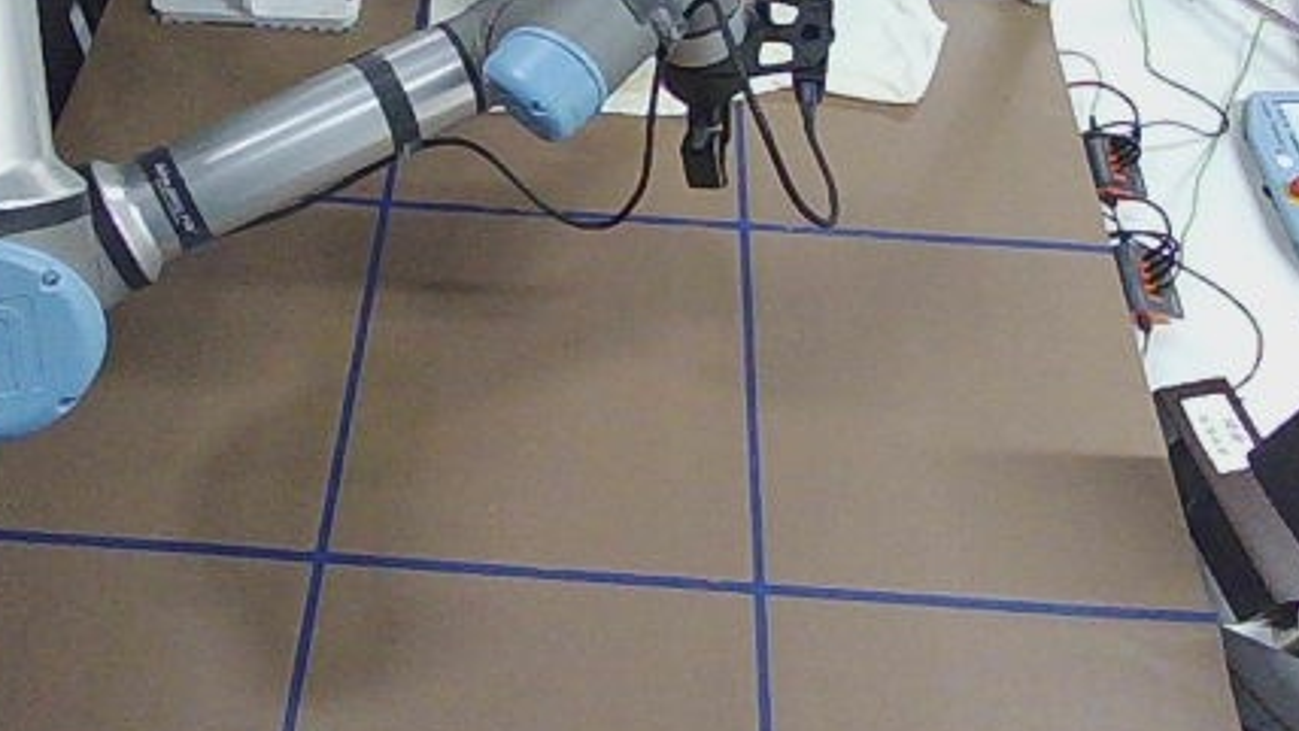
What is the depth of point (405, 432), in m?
1.089
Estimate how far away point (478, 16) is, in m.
0.823
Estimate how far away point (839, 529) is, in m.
1.036
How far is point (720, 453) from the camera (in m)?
1.079
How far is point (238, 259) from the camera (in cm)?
120.3
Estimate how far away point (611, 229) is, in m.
1.228
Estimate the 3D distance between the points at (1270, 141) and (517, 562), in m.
1.093
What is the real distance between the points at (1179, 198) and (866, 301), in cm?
50.3
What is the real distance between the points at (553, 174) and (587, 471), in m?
0.363
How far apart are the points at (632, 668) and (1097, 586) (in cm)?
42.6
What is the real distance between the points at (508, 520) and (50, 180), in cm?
57.1
